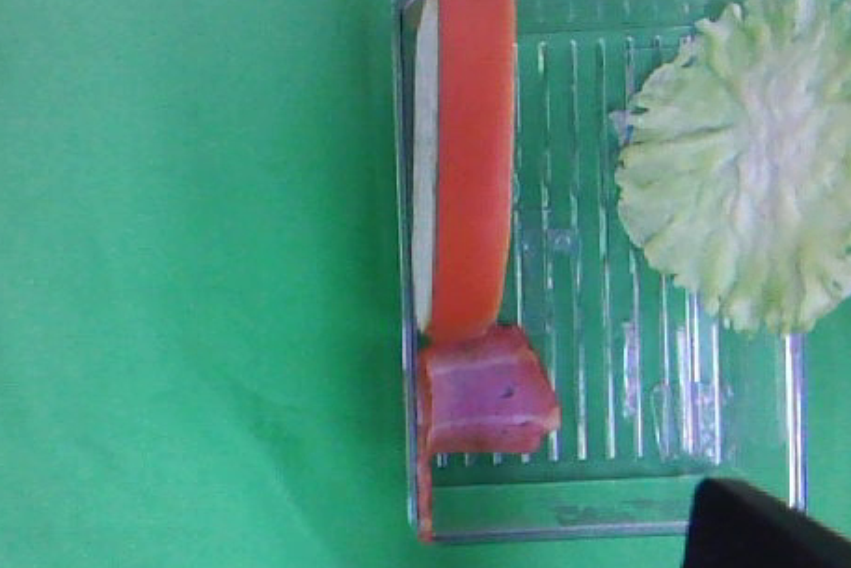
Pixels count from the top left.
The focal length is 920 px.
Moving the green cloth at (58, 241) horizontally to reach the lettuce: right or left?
Right.
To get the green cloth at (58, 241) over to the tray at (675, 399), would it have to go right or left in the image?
Right.
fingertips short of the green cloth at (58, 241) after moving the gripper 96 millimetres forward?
Yes.
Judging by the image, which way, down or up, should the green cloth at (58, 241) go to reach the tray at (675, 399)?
Down.
